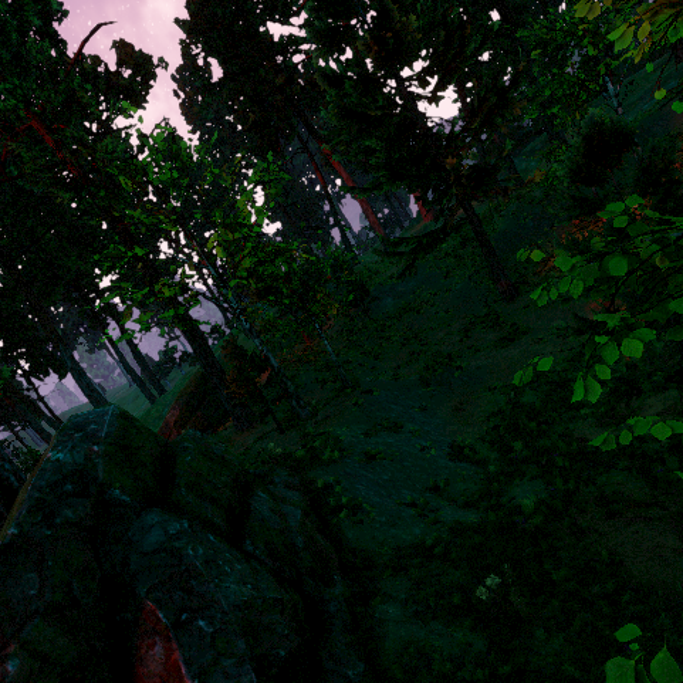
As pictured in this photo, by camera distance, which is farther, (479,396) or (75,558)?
(479,396)

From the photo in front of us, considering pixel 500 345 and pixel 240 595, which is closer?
pixel 240 595

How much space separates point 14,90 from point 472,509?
18037 millimetres

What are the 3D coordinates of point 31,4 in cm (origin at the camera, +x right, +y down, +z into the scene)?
(-1092, -1180, 1673)

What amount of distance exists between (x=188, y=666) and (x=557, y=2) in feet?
316

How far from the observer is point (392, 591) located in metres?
7.02

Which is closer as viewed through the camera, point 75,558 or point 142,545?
point 75,558

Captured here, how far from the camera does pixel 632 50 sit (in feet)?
64.2

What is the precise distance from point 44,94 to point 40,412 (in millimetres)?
28759

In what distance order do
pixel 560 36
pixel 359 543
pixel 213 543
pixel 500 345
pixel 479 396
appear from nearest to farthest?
pixel 213 543 → pixel 359 543 → pixel 479 396 → pixel 500 345 → pixel 560 36

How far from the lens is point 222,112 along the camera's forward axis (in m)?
69.3

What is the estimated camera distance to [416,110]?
785 inches

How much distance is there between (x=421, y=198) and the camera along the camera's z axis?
23637mm

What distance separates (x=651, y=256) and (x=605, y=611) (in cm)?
513

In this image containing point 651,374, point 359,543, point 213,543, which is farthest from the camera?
point 359,543

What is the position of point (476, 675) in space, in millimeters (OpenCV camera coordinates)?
(1542, 3826, 4984)

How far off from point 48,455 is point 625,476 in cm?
970

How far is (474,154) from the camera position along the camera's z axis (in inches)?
618

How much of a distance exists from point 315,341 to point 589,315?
16253mm

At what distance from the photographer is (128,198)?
55.1 feet

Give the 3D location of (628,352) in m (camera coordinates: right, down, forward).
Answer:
(1.87, 0.08, 2.97)

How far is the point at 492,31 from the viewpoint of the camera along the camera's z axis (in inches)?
734

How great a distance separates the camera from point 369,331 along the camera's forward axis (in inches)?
1106
